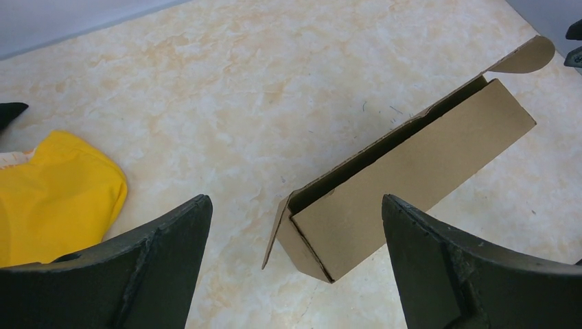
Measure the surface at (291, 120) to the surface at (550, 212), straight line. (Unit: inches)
17

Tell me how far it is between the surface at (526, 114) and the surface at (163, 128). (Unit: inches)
18

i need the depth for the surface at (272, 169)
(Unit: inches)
18

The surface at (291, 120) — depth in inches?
19

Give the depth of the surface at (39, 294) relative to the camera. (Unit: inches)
2

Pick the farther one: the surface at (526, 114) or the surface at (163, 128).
surface at (163, 128)

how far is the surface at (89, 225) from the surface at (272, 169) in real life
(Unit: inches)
10

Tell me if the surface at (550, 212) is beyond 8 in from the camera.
yes

